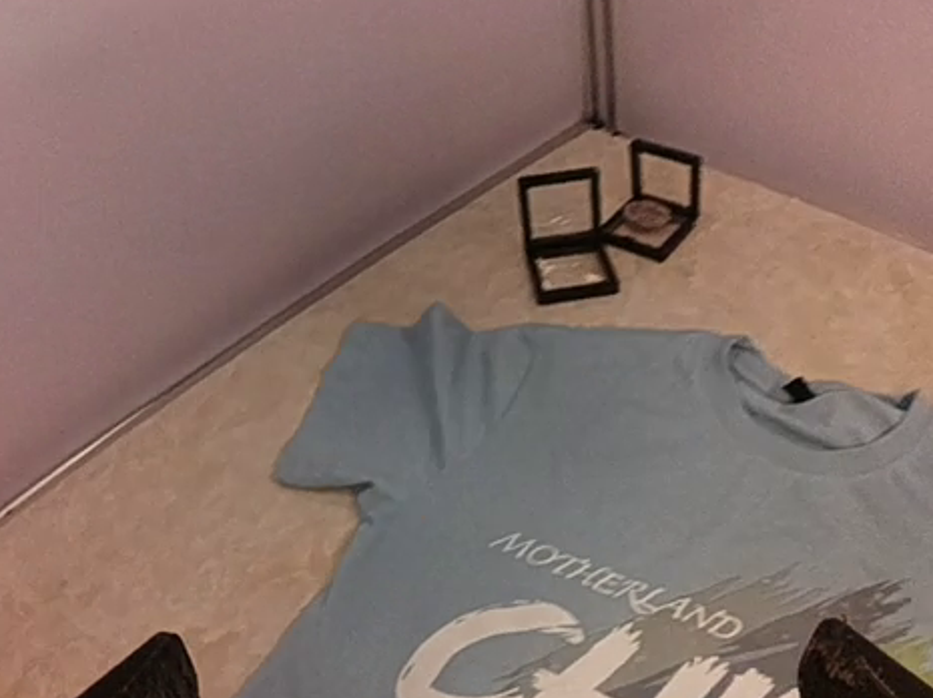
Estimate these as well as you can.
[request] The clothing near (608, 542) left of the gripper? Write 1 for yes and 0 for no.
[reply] 0
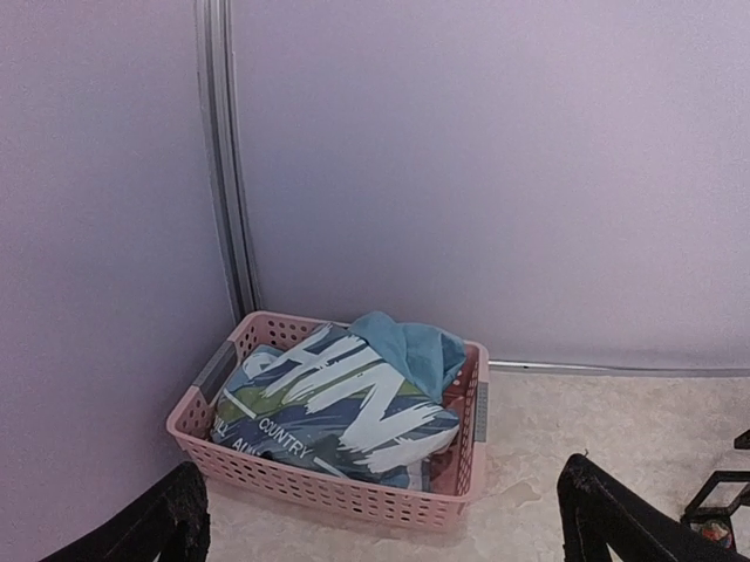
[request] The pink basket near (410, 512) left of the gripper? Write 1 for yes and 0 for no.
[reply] 0
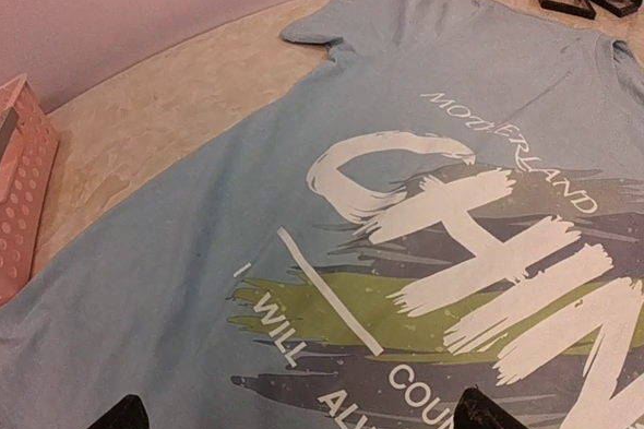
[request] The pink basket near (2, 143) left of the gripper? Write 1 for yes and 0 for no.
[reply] 1
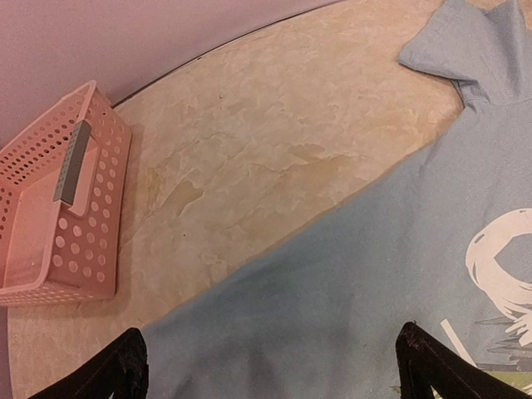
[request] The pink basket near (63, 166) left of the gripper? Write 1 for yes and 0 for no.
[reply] 1
